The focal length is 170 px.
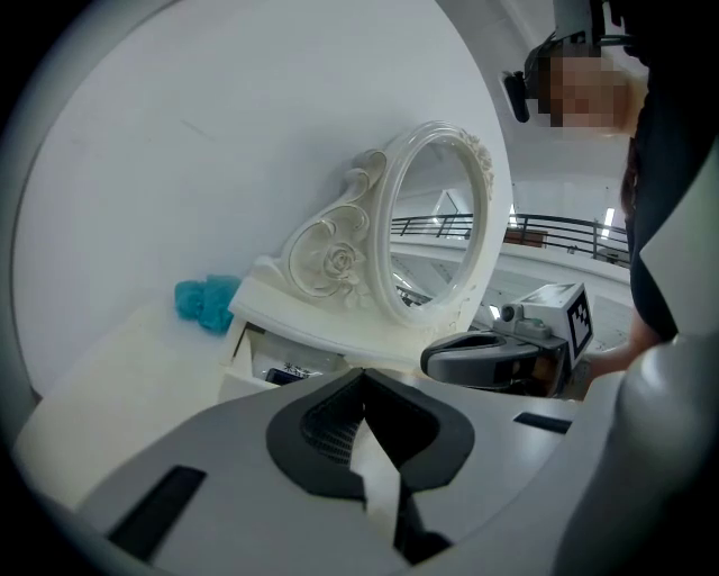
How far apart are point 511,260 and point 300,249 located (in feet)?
11.571

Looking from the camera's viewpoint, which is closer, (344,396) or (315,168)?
(344,396)

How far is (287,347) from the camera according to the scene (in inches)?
7.71

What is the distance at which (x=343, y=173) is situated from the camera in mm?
311

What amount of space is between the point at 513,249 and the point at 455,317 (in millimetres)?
3001

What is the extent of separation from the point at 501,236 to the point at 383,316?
3.064 ft

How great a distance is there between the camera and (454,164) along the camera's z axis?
47.6cm

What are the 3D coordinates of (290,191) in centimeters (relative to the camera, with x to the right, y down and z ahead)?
(-12.8, -17.2, 27.1)

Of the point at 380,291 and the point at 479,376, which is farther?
the point at 380,291

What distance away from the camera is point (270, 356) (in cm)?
17.5

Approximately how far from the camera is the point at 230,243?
240 millimetres

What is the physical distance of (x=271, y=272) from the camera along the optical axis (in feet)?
0.832

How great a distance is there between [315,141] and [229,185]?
177 millimetres

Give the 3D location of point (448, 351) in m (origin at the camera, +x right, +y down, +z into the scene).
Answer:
(0.074, 0.055, 0.131)

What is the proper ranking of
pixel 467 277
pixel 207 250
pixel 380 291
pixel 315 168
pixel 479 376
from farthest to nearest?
pixel 467 277 > pixel 380 291 > pixel 315 168 > pixel 207 250 > pixel 479 376

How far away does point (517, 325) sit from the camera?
143mm

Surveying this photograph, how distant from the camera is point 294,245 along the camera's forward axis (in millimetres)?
260
